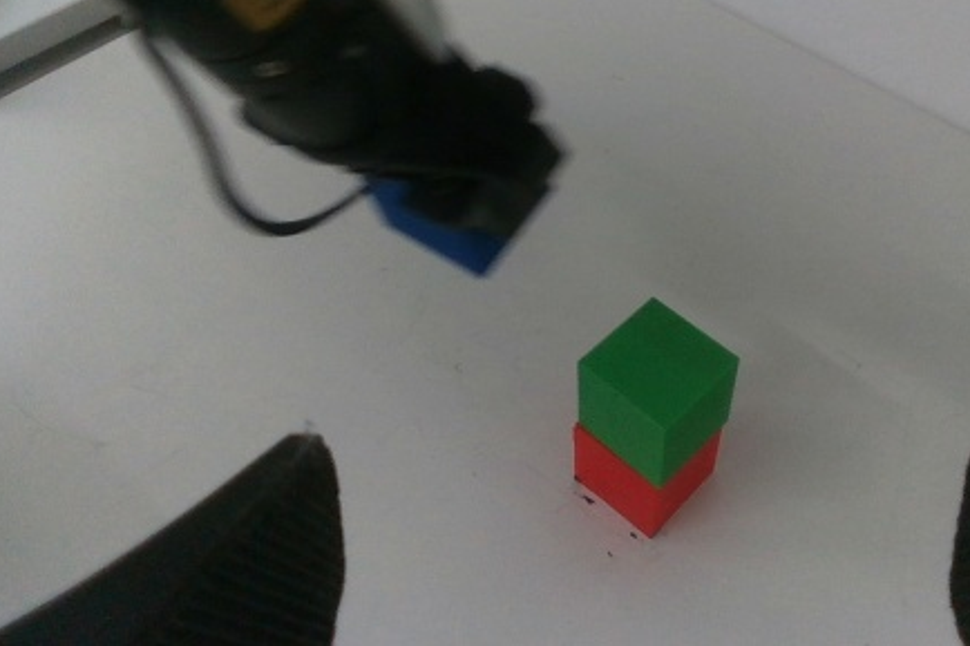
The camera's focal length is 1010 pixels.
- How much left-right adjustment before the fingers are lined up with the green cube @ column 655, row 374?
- right by 1.8 cm
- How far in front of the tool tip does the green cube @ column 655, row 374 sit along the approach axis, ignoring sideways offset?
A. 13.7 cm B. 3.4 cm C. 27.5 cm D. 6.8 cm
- C
